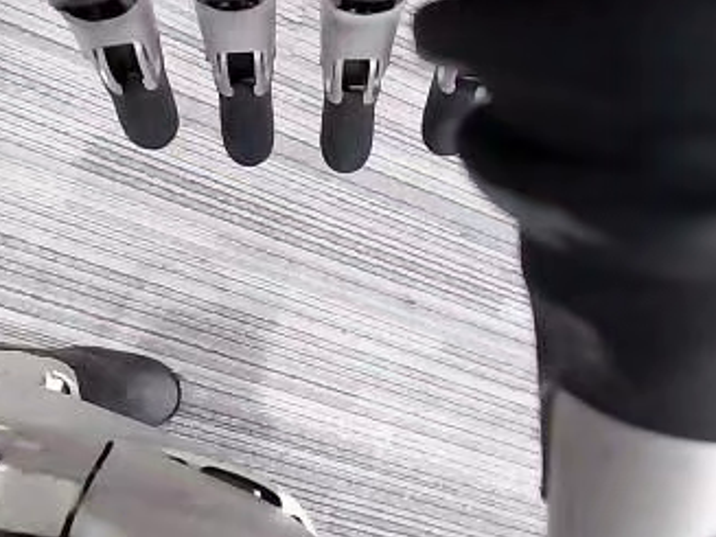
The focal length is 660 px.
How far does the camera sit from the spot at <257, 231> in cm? 62.0 cm.
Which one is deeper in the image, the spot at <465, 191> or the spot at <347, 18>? The spot at <465, 191>.
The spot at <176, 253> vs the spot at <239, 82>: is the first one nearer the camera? No.
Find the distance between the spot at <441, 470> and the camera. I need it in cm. 63.9 cm.
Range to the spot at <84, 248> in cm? 57.5 cm.
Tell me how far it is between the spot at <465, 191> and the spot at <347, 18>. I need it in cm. 54.9 cm.
